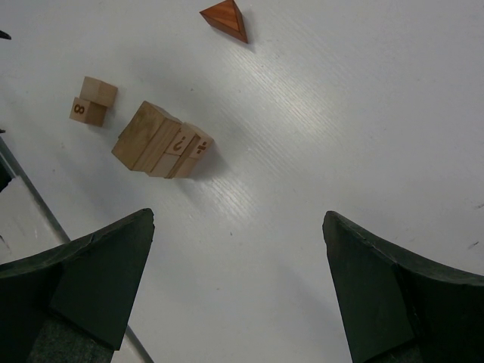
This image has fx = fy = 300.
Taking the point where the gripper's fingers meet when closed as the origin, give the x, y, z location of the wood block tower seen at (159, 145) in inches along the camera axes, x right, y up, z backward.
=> (-3.1, 2.0, -5.1)
